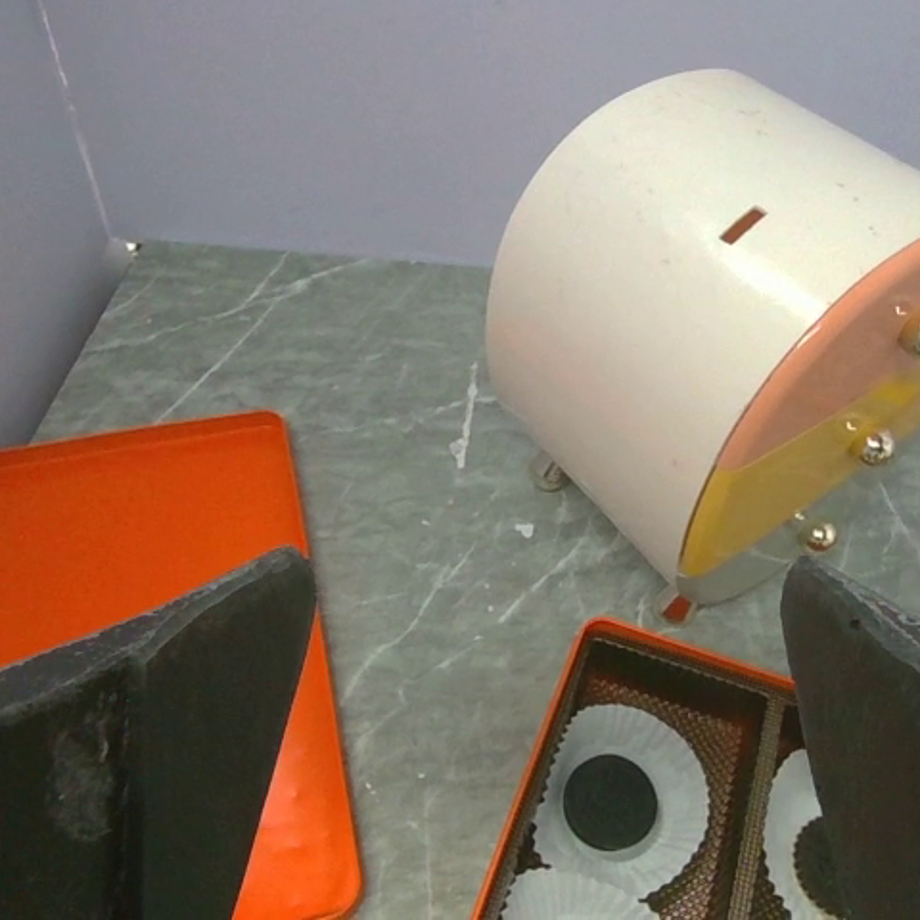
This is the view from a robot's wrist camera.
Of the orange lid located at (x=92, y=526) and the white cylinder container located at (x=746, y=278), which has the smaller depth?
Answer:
the white cylinder container
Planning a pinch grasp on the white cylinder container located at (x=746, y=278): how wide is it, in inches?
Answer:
8.8 in
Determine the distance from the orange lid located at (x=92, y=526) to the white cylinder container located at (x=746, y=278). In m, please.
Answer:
0.409 m
